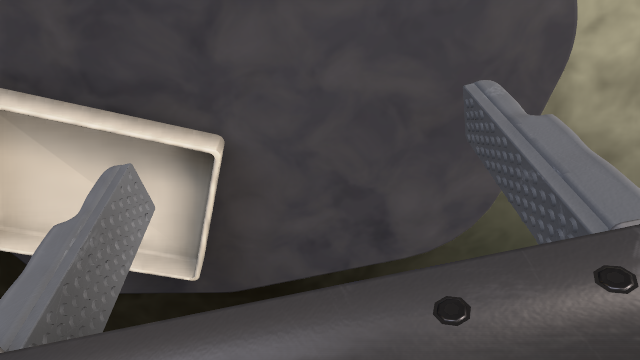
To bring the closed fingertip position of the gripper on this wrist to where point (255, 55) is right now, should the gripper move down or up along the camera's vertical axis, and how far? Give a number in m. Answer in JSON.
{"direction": "up", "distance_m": 0.074}

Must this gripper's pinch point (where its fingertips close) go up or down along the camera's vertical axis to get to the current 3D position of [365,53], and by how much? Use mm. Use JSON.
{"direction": "up", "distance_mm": 76}

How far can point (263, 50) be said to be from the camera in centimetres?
30.3

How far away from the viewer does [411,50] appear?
30.8cm

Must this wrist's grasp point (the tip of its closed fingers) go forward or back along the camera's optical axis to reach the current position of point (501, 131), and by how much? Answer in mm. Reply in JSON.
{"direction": "back", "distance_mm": 36}

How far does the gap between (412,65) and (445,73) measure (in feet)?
0.082

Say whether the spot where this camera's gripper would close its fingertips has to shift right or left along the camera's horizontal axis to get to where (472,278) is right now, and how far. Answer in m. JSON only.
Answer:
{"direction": "right", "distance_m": 0.028}

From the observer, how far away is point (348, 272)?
513 millimetres

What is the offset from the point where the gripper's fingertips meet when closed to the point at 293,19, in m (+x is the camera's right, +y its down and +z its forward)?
(-0.010, -0.095, 0.141)

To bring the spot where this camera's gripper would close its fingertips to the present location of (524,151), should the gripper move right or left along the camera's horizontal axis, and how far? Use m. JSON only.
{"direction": "right", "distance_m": 0.055}

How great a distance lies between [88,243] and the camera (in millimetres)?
119

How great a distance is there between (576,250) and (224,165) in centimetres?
30.9

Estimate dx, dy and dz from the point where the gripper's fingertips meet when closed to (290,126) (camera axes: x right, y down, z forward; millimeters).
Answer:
(-15, -30, 182)

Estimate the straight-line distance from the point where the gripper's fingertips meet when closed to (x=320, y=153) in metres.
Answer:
0.196

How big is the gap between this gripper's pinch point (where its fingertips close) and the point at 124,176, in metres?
0.057

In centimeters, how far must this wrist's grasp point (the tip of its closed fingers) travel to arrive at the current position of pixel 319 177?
20.8

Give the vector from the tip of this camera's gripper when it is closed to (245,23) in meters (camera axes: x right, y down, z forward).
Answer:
(-0.042, -0.092, 0.141)

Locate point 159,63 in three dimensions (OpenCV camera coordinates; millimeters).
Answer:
(-109, -79, 305)

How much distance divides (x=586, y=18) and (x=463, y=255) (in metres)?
0.263

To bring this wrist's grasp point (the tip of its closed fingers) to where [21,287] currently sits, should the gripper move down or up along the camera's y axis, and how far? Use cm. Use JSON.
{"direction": "down", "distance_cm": 3.5}
